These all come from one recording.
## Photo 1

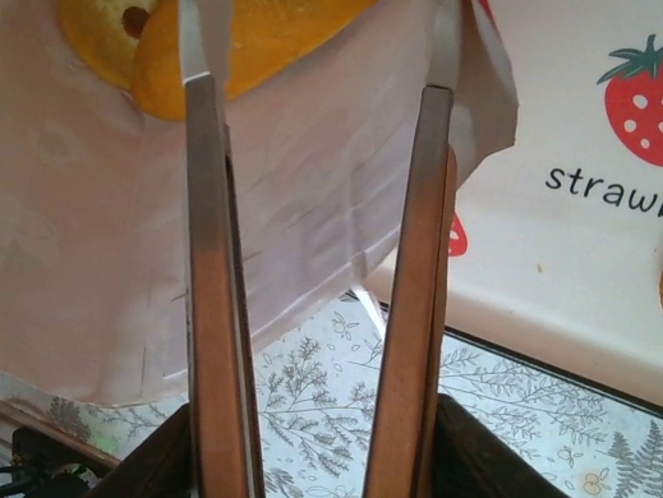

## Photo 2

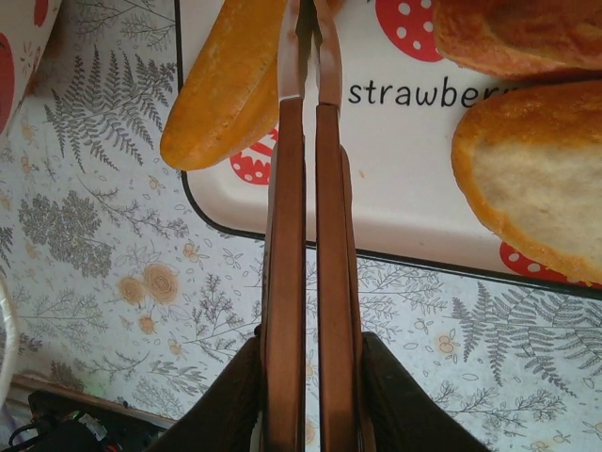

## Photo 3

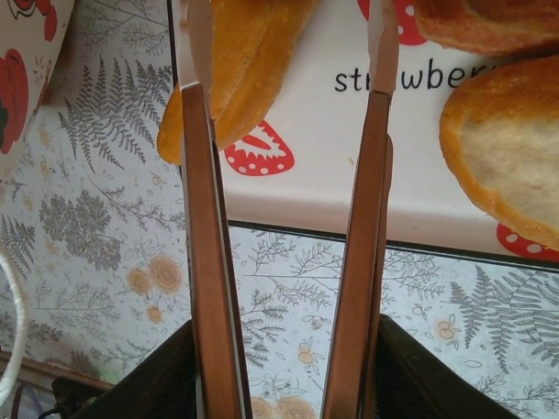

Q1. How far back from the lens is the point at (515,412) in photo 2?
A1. That's 25.3cm.

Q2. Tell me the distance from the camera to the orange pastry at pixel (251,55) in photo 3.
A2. 20.0cm or so.

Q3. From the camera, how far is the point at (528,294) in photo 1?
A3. Depth: 29.5cm.

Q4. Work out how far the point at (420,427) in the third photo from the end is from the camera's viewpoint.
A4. It's about 7.9cm away.

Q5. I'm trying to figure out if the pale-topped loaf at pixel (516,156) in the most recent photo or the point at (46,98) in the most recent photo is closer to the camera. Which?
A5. Pretty sure it's the pale-topped loaf at pixel (516,156) in the most recent photo.

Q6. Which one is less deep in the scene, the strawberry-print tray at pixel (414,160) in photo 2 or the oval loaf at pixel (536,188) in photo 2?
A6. That would be the oval loaf.

